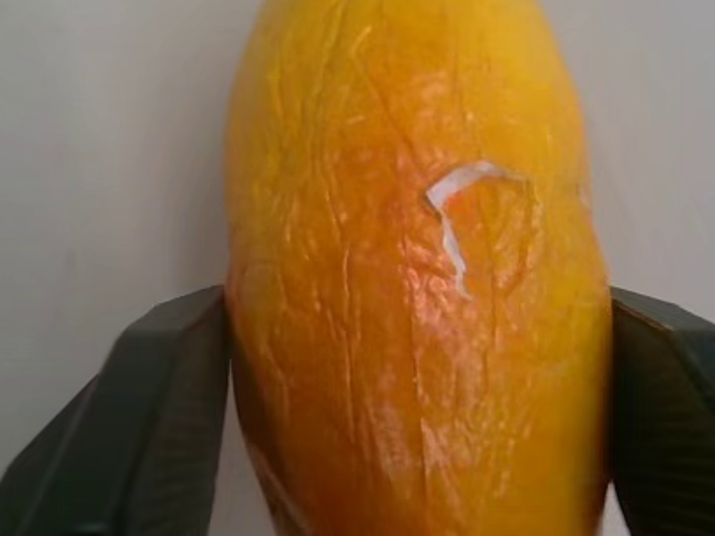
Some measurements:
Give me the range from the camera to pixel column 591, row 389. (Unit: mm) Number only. 77
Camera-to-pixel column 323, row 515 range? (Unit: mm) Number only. 71
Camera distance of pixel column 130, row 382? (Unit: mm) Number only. 66
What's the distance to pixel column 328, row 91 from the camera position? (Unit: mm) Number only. 74
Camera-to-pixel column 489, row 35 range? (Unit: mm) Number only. 77
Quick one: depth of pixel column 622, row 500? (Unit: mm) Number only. 81
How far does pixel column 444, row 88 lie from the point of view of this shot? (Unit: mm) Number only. 73
